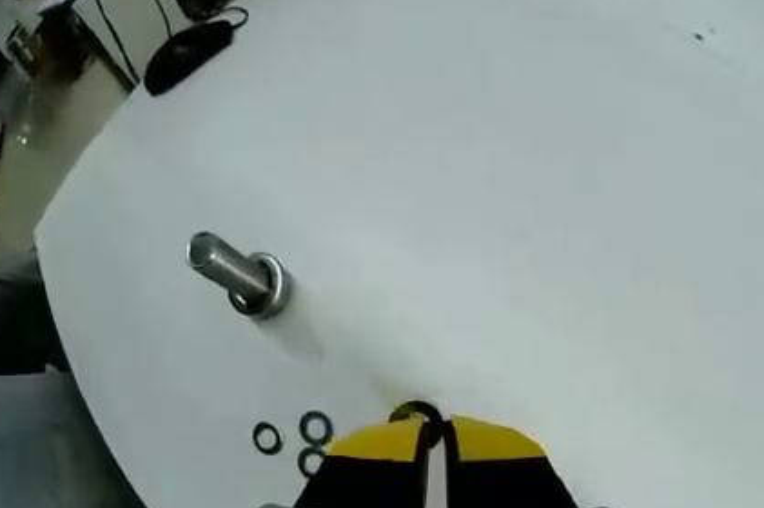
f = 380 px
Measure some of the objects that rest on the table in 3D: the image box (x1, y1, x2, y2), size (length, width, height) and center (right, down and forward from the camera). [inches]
- metal bolt: [187, 232, 290, 319], [1.4, 1.1, 2.7], [-2.8, 0.5, 7.4] in

